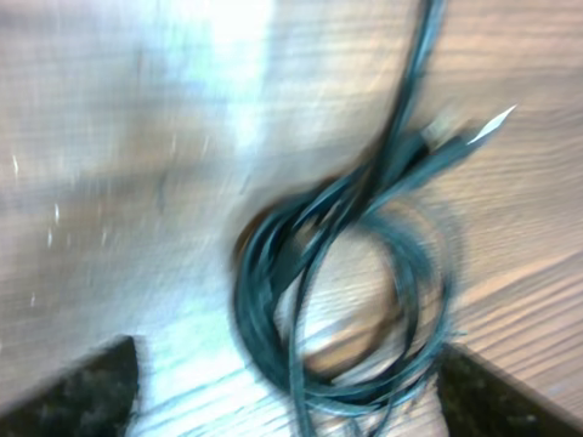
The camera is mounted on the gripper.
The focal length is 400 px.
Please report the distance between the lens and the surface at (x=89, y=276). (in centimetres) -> 16.9 centimetres
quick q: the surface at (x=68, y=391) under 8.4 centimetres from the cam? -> yes
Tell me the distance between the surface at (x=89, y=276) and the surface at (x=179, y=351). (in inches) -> 2.1 inches
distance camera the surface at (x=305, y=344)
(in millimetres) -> 204 millimetres
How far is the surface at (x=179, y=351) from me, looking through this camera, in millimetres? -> 187 millimetres
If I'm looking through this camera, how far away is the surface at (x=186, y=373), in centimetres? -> 19.0 centimetres
